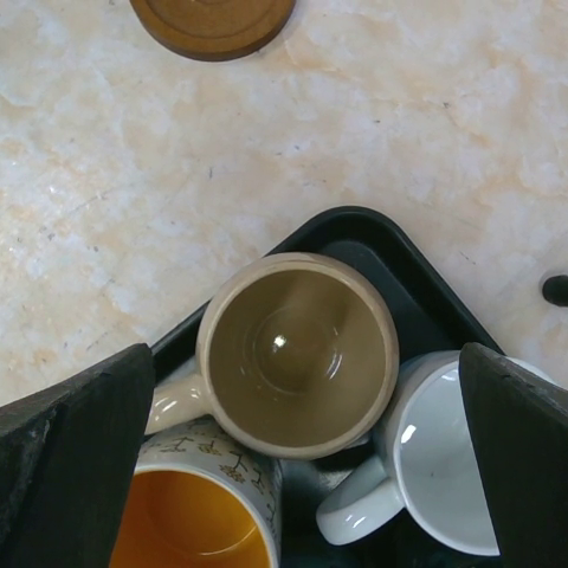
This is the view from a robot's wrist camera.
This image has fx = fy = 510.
Question: Drawing a vertical line through the white mug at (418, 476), how many of the beige cup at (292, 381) and the white mug lie strictly to its right in the picture: none or one?
Answer: none

Question: Should a planner that only sees the right half of the picture be able to grasp the white mug?
Answer: yes

